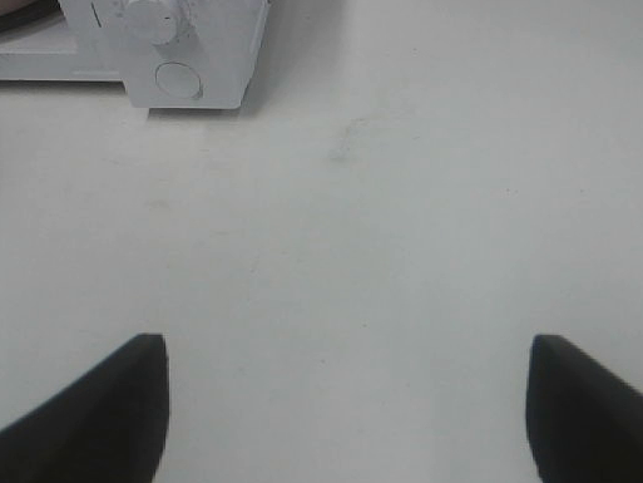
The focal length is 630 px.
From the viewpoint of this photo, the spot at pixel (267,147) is 51.6 cm away.
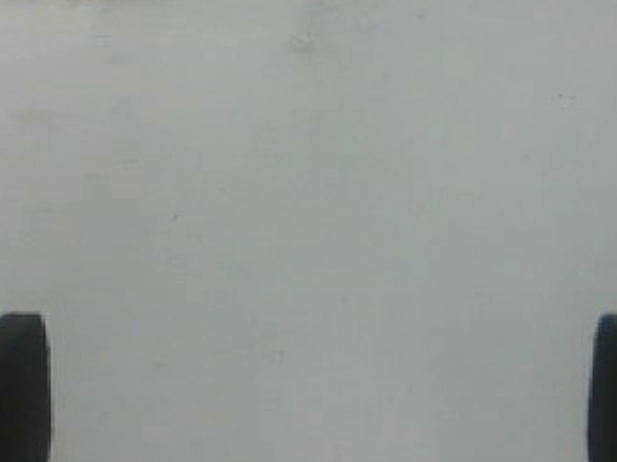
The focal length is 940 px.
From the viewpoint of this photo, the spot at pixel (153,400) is 38.8 cm away.
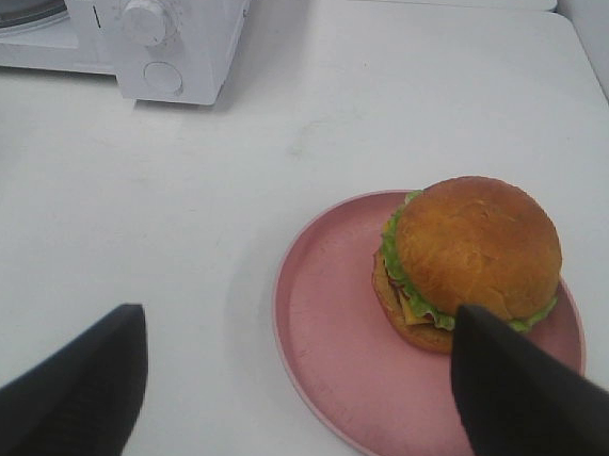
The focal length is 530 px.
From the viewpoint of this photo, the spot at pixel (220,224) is 44.8 cm away.
